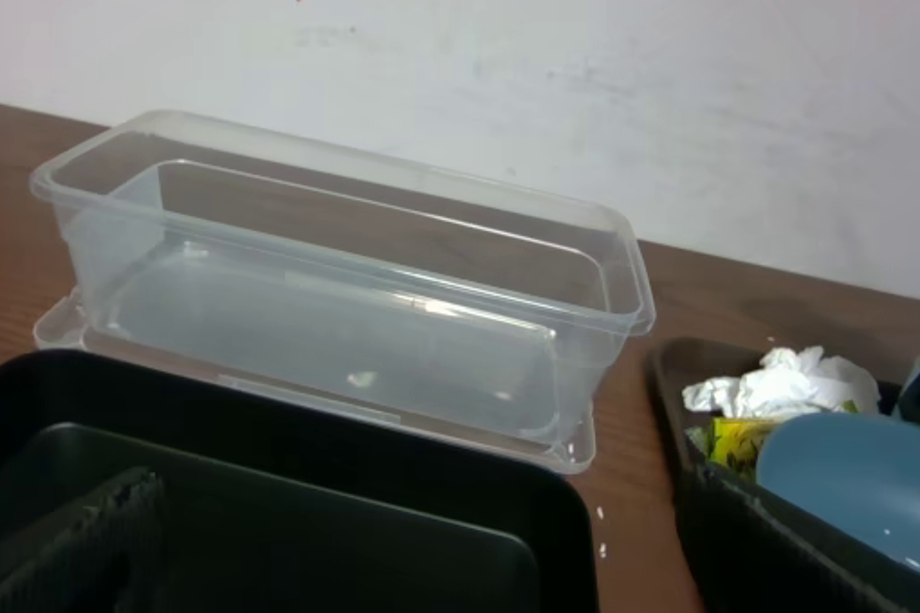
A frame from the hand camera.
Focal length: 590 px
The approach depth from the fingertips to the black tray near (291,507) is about 0.131 metres.
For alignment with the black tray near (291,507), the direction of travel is left.
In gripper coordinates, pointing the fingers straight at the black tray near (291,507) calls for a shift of 0.059 metres to the left and 0.141 metres down.
